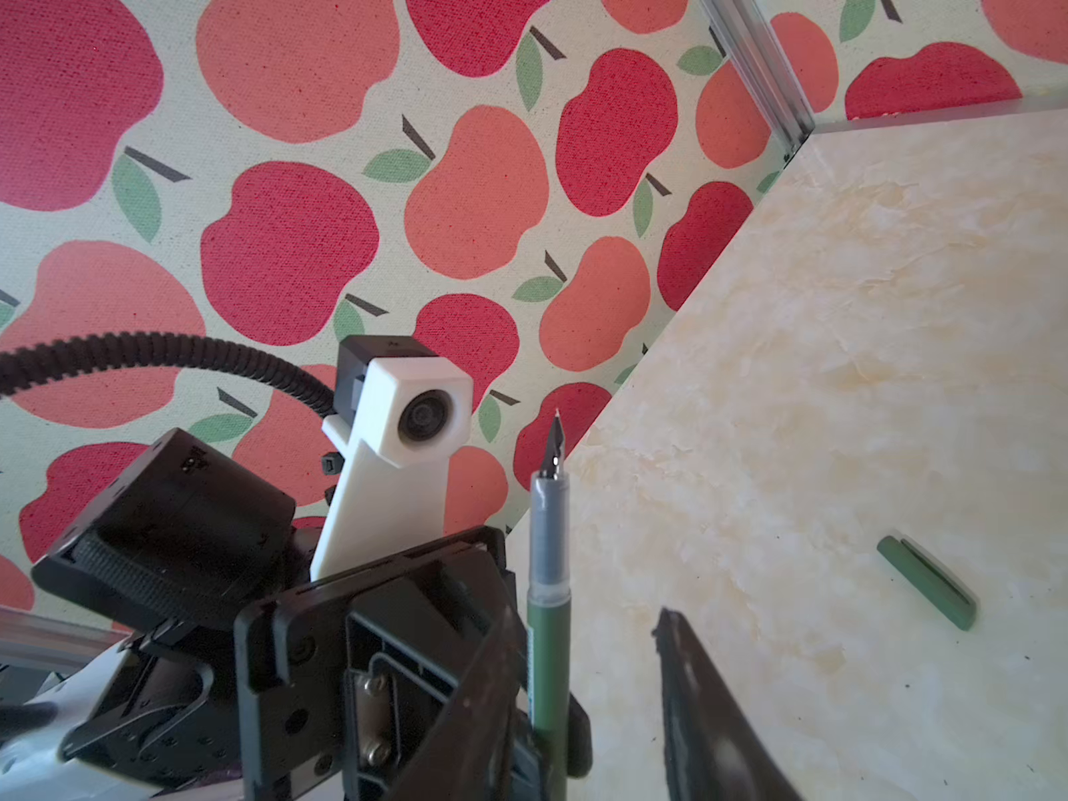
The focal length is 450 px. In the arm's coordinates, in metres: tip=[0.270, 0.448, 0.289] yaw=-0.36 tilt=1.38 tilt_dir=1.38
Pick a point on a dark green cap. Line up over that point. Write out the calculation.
Dark green cap: pixel (928, 582)
Going straight down, the gripper lands at: (948, 796)
Offset right in the image ≈ 0.042 m, after correcting for the viewing angle (in raw pixels, the point is left of the landing spot)
Offset up in the image ≈ 0.086 m
Image right, in the arm's axes = (cos(yaw), sin(yaw)) = (cos(-0.36), sin(-0.36)) = (0.936, -0.352)
Image up, in the arm's axes = (-sin(yaw), cos(yaw)) = (0.352, 0.936)
Move = offset right * image right + offset up * image up = 0.042 * (0.936, -0.352) + 0.086 * (0.352, 0.936) = (0.070, 0.066) m
New position = tip + move = (0.270, 0.448) + (0.070, 0.066) = (0.340, 0.514) m
Length of the move = sqrt(0.070^2 + 0.066^2) = 0.096 m
Lined up before moving (within 0.02 m)? 0.096 >= 0.02, so no
